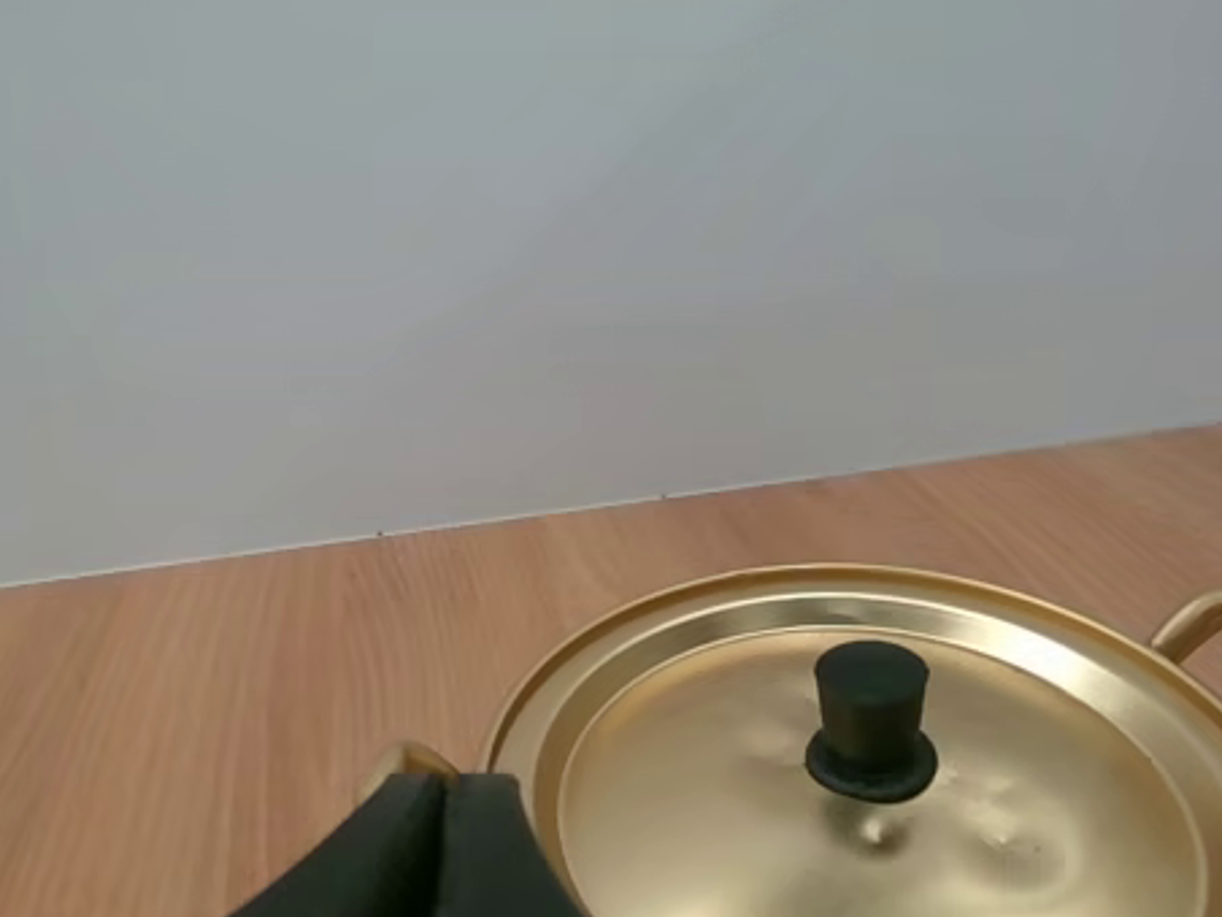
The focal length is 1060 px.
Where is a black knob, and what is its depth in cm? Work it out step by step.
Position in the image: (866, 753)
Edges: (871, 642), (871, 802)
Apparent size = 802 - 642 = 160 px
Real size: about 3.3 cm
Distance = focal length * real size / apparent size = 1060 * 3.3 / 160 = 21.9 cm
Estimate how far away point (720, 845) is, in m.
0.21
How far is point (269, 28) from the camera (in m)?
0.39
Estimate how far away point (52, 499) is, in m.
0.47
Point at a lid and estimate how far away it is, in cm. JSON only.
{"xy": [920, 829], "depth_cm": 20.7}
